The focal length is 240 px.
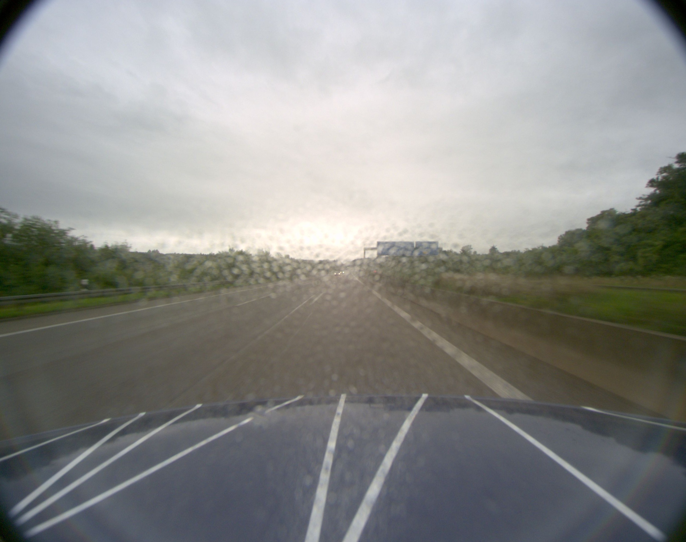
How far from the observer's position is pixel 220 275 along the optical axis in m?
31.5

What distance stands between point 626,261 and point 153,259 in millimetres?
56277

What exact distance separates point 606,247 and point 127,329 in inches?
1808

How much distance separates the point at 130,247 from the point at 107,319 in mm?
25619

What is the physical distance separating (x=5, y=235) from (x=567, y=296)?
87.5 feet

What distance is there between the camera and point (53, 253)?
16.1 m

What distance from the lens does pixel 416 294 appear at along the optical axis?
1100 centimetres

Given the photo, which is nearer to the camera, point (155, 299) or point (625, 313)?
point (625, 313)

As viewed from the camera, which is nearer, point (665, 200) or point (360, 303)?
point (360, 303)

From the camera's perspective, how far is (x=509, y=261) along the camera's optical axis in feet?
160

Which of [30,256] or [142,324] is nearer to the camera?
[142,324]

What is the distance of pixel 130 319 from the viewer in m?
9.25

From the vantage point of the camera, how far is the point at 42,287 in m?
14.5

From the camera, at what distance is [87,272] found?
17.2m

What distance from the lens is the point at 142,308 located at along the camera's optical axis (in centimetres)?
1219

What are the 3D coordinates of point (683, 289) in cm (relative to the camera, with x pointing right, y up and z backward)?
(2526, -116, -1793)

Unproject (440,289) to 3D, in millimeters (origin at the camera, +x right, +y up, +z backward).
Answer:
(3950, -637, -9924)

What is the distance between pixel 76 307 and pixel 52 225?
10.1 m

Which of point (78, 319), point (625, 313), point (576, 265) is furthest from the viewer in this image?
point (576, 265)

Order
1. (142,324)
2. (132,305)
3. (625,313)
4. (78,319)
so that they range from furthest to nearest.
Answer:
(132,305) > (78,319) > (142,324) > (625,313)

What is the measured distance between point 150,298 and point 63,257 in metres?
7.32

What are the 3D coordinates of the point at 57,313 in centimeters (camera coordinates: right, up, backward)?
(-1215, -170, -1021)

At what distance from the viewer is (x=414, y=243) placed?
197 feet
